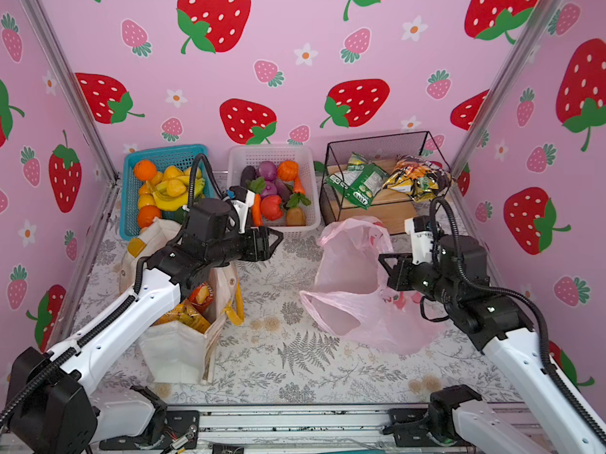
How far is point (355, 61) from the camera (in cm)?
97.3
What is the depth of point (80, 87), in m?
1.02
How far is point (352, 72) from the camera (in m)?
1.00
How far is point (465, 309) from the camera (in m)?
0.55
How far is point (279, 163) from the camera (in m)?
1.21
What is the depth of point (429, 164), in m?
0.93
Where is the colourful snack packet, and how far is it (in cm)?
(421, 179), 92.4 cm
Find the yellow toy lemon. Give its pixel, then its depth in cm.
(175, 188), 109.5 cm
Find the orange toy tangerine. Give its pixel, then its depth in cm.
(145, 170), 114.8 cm
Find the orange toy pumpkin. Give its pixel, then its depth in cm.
(288, 170), 116.7 cm
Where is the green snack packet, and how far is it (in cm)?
(361, 182), 93.6 cm
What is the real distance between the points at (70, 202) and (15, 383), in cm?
70.3
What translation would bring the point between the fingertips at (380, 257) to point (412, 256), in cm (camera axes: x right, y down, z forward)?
2.9, -1.5, -9.9
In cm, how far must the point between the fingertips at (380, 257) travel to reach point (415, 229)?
11.6
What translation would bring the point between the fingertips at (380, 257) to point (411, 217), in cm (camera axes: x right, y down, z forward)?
3.6, -8.9, -7.5
